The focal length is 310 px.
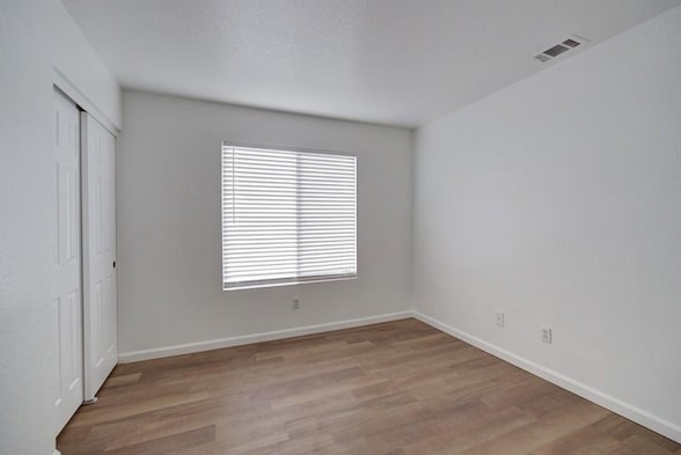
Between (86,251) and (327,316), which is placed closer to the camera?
(86,251)

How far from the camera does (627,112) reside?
82.0 inches

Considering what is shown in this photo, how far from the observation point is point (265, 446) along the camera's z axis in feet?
6.06

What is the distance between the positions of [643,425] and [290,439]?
2.27 m

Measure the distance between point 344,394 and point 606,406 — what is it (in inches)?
73.6

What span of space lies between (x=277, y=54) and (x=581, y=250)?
2714 millimetres

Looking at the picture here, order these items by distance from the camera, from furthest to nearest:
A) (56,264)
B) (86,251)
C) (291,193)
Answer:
(291,193) → (86,251) → (56,264)

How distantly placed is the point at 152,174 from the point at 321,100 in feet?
5.94

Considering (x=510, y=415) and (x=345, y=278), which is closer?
(x=510, y=415)

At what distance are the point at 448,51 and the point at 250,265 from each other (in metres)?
2.72

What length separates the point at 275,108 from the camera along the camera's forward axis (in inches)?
133

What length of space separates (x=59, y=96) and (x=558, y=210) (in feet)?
11.8

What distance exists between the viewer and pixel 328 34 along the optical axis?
2033 mm

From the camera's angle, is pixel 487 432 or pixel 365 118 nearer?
pixel 487 432

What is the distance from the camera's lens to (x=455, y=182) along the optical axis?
356cm

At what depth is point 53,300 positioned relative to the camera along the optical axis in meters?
1.80

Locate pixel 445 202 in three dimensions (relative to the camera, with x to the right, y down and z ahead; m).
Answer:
(1.26, -0.31, 3.72)

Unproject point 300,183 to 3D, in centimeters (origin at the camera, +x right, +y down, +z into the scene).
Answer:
(-47, -52, 364)

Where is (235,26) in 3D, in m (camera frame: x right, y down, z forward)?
(-0.66, -1.26, 1.94)

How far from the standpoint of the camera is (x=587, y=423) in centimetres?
205

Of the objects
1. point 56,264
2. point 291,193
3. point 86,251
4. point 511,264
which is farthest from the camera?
point 291,193

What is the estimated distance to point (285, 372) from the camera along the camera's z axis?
9.02 ft

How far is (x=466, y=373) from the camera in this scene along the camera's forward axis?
273 cm
